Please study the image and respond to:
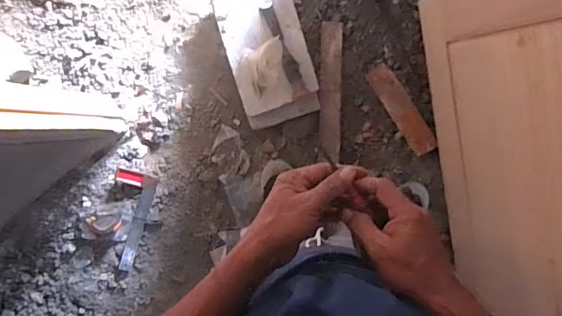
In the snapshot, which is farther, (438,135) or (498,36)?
(438,135)

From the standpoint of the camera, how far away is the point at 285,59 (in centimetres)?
115.2

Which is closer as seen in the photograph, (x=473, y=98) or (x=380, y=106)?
(x=473, y=98)

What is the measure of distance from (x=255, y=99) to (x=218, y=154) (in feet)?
0.783

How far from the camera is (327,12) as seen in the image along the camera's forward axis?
1.306 metres

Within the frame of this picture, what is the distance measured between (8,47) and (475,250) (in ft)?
4.624

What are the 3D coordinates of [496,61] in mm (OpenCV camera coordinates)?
(414, -186, 919)

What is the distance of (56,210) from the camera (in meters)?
1.273

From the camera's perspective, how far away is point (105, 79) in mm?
1284

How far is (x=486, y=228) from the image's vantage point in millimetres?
1122

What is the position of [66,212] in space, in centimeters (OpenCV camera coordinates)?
(-62.6, 16.0, 128.8)

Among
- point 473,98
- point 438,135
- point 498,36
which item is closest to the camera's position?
point 498,36

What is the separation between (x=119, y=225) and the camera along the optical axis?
4.305 ft

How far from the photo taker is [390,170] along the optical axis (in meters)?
1.353

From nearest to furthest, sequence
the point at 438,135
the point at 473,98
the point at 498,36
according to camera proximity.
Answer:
the point at 498,36 < the point at 473,98 < the point at 438,135

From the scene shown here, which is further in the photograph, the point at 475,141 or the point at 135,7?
the point at 135,7

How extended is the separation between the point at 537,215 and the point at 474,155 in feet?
0.750

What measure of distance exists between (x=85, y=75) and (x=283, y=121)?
58.7 centimetres

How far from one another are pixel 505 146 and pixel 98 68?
105.5cm

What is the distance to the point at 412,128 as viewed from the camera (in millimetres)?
1331

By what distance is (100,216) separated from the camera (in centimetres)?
127.3

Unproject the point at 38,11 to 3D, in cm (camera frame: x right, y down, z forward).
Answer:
(-70.8, -42.9, 129.1)

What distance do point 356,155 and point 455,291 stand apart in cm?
93.0
